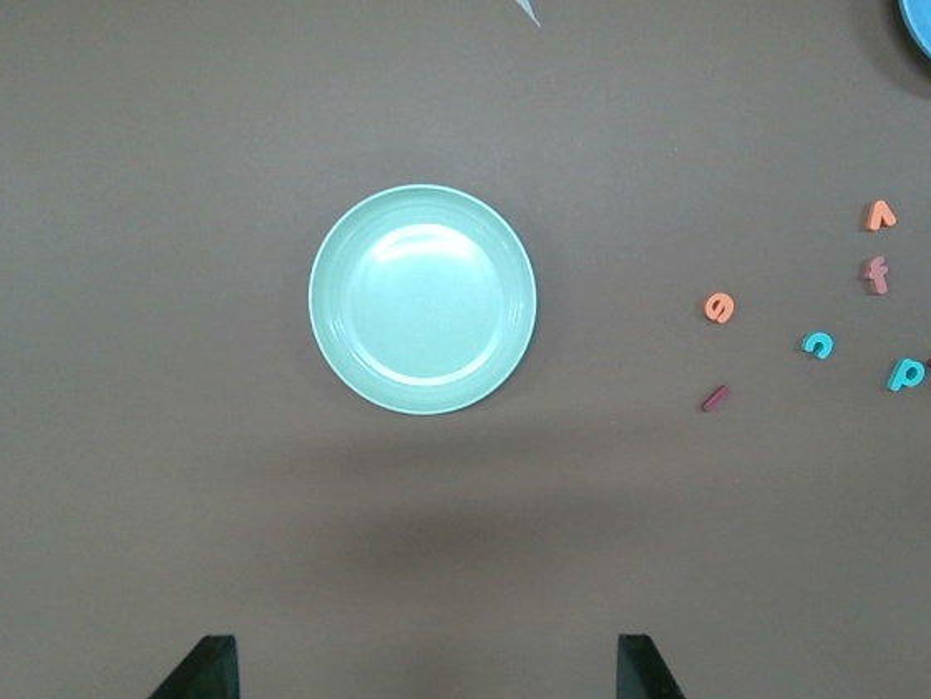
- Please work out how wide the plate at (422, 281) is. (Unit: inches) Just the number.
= 7.7
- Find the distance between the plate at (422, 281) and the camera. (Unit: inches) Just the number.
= 22.5
